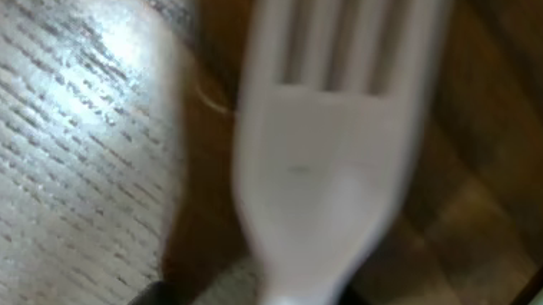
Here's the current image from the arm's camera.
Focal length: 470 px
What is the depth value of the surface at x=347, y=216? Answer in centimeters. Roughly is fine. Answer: 7
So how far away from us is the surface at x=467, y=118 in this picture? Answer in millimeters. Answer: 76
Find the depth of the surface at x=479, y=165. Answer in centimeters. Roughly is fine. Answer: 8
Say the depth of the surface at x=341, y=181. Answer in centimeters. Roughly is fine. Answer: 7
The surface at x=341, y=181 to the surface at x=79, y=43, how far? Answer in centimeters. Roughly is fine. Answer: 5
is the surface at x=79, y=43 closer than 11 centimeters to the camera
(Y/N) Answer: Y
